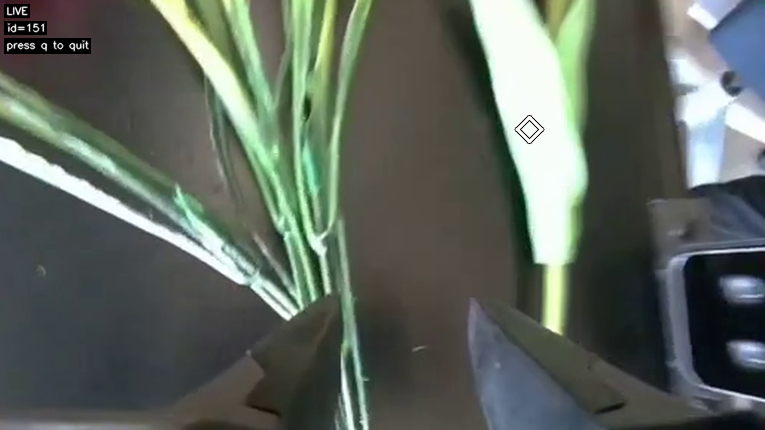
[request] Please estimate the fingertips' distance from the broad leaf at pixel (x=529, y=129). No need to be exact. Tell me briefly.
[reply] It's 0.08 metres.
